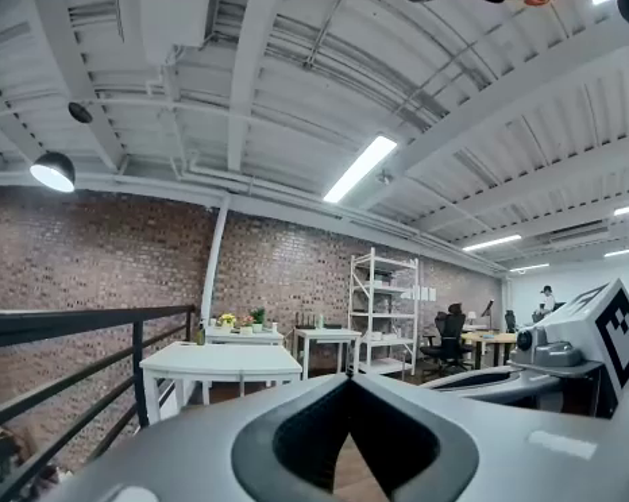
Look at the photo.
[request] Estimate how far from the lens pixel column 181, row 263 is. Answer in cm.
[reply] 221.8 cm
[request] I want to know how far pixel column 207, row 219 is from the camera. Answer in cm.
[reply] 242.1 cm
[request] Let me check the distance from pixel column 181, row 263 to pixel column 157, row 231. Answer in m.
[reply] 0.516 m
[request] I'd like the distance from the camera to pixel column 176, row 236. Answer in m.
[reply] 2.269 m
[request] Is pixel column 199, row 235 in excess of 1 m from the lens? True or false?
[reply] true
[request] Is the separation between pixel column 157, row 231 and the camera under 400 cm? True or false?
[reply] true
